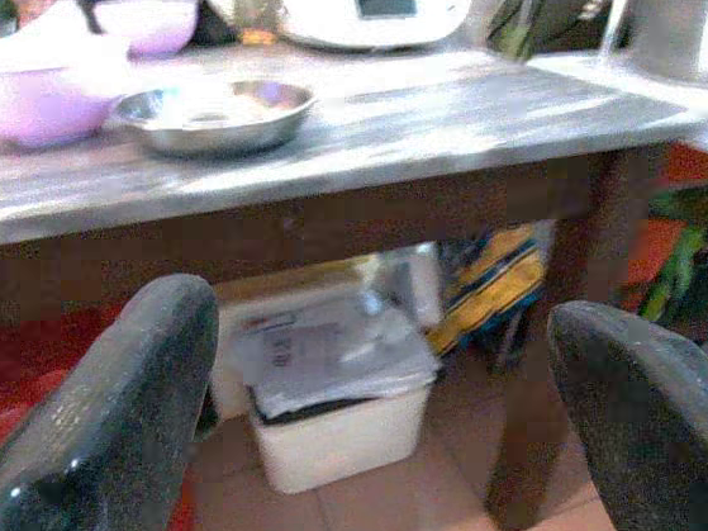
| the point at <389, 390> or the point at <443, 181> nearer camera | the point at <443, 181> |
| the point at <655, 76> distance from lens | 63.0 centimeters |
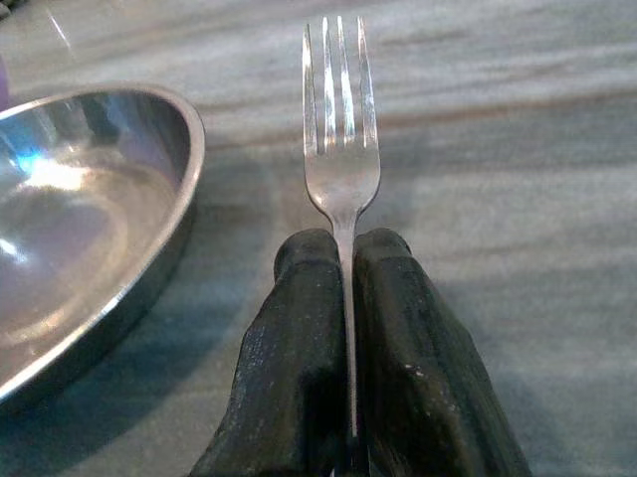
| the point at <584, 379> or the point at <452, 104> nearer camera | the point at <584, 379> |
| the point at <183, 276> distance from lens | 12.7 centimeters |
